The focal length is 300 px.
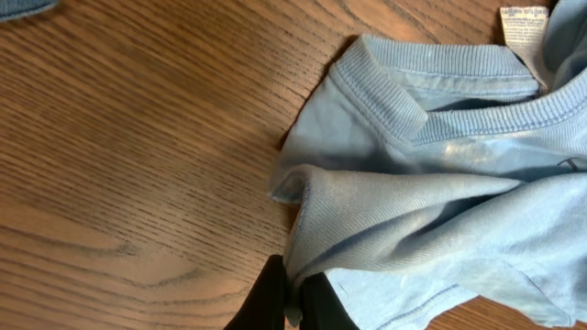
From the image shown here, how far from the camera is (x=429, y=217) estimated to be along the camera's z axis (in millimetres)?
155

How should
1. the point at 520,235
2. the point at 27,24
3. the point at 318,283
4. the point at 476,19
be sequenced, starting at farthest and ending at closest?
the point at 520,235, the point at 476,19, the point at 27,24, the point at 318,283

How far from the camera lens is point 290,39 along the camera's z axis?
13.6 centimetres

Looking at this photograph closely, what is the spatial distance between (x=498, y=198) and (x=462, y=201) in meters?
0.021

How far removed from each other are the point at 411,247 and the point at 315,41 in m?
0.113

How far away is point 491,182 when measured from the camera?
159 millimetres

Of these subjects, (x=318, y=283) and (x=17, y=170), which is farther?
(x=17, y=170)

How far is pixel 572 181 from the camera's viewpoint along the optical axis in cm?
16.5

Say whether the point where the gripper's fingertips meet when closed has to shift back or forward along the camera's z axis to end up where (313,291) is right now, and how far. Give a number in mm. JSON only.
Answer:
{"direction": "back", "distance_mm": 26}

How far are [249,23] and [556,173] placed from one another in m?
0.186

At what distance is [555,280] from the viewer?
188 mm

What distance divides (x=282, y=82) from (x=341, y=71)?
28mm

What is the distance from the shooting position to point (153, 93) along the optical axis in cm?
13.4

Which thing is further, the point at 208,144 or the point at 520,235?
the point at 520,235

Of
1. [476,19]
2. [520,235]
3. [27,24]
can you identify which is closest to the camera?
[27,24]

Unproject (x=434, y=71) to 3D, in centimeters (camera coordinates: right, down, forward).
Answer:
(6.8, -4.6, 14.5)

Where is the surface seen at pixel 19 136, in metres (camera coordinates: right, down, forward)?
(-0.123, -0.013, 0.132)

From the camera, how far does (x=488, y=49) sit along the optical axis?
0.472 feet

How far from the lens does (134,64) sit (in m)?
0.130

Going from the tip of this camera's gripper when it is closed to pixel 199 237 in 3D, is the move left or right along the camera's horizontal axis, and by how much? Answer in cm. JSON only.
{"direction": "left", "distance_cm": 4.9}

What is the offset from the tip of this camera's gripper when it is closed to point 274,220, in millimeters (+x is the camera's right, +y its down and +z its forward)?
(-10, -5, 64)

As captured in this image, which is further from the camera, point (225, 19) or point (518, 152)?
point (518, 152)

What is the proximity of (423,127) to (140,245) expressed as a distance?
0.157 m

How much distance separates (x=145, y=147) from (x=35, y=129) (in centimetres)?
4.7

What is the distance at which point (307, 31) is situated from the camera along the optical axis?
0.444ft

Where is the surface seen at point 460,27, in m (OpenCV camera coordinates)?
(0.081, -0.067, 0.144)

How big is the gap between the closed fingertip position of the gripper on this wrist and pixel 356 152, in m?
0.077
